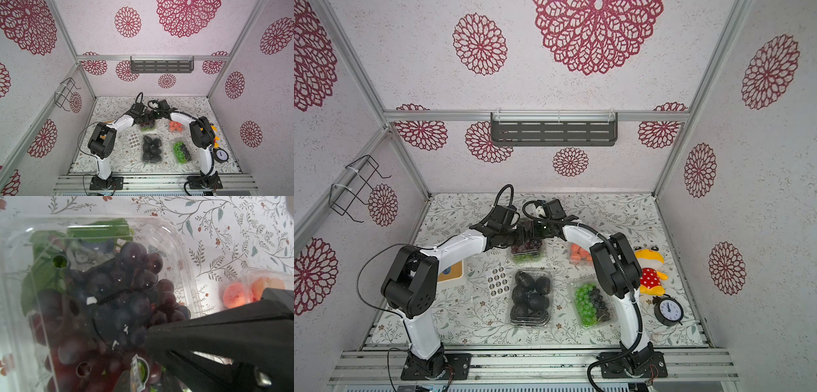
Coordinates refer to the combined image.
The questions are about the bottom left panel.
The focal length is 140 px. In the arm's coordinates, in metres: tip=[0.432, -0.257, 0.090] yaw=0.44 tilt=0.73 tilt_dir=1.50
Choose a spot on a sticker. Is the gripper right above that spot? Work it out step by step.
Sticker: at (138, 376)
Spot straight below the gripper: (149, 376)
Error right in the image ≈ -0.010 m
Error up in the image ≈ 0.002 m
Image right, in the arm's axes = (cos(yaw), sin(yaw)) = (cos(0.44), sin(0.44)) = (0.905, 0.426)
Image up, in the arm's axes = (-sin(yaw), cos(yaw)) = (-0.426, 0.905)
Move = error right * image right + error up * image up = -0.010 * (0.905, 0.426) + 0.002 * (-0.426, 0.905) = (-0.010, -0.002) m
New position = tip + move = (0.432, -0.257) + (-0.010, -0.002) = (0.422, -0.259) m
Distance to move = sqrt((-0.010)^2 + (-0.002)^2) = 0.010 m
Lined up (within 0.02 m)? 0.010 < 0.02, so yes
